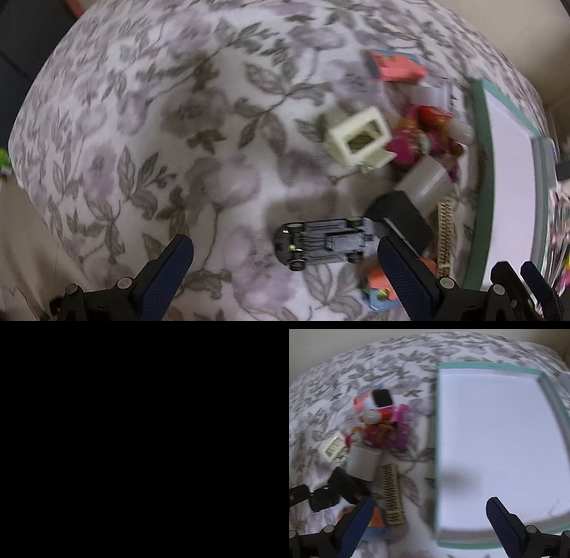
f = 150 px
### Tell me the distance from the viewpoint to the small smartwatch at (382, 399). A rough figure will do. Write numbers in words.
Twenty-two centimetres.

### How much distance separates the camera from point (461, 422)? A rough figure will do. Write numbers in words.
Twenty-two centimetres.

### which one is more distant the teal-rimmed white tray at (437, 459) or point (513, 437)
Point (513, 437).

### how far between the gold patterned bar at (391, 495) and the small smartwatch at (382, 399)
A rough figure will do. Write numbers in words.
Fifteen centimetres.

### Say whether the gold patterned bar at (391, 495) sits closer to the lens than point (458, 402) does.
Yes.

